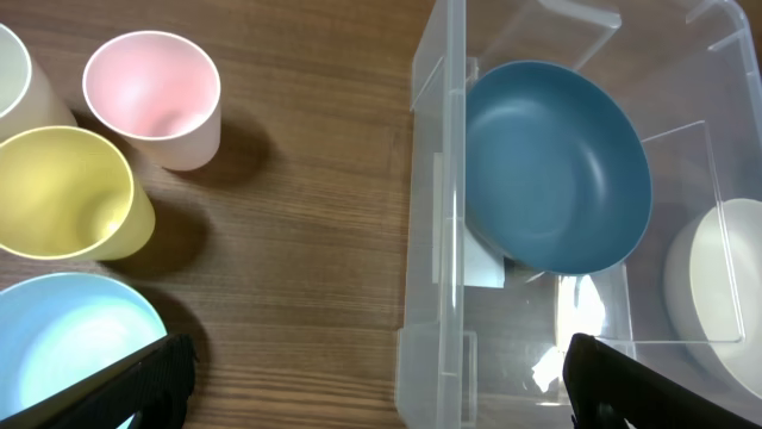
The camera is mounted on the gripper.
[request] Which half of the picture (left or right) would you mask so that the container at (662, 51) stays visible?
[reply] Left
[request] Between saying the pink cup at (151, 85) is on the photo's right and saying it is on the photo's left, which is the mistake, the second or the first?
[reply] The first
[request] Suppose the photo fades out column by column, beginning on the right. Is the pink cup at (151, 85) gone before the middle of the picture?
[reply] No
